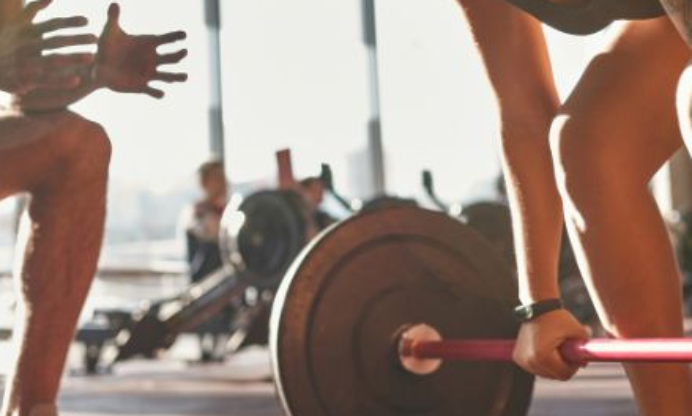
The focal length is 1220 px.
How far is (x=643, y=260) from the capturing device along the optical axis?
1.50 m

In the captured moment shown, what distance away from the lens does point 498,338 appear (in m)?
1.92

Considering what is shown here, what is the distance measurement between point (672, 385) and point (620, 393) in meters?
2.40

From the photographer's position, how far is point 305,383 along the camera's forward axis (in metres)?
1.77

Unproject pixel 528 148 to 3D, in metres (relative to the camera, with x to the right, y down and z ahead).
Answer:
(0.25, -0.08, 1.64)

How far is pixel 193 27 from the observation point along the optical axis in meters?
7.39

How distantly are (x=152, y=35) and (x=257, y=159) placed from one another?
19.1 ft

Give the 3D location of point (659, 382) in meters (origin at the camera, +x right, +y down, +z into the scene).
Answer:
(0.39, 0.21, 1.52)

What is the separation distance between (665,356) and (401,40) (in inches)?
270

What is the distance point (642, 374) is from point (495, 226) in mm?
3475

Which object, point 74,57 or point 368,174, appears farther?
point 368,174

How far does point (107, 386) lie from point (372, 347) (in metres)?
3.60

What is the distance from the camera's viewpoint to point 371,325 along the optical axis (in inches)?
72.2

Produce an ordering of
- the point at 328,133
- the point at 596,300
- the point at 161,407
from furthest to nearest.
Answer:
the point at 328,133 > the point at 161,407 > the point at 596,300

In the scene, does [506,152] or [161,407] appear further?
[161,407]

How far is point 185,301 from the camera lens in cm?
549

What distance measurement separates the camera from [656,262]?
150cm

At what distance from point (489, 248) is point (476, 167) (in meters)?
6.59

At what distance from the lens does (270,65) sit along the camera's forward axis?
7.55 metres

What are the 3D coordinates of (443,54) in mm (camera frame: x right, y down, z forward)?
(662, -1041, 8194)

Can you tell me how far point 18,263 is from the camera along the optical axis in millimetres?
1951

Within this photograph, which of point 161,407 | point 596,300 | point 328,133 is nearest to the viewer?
point 596,300

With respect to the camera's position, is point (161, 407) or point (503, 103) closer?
point (503, 103)
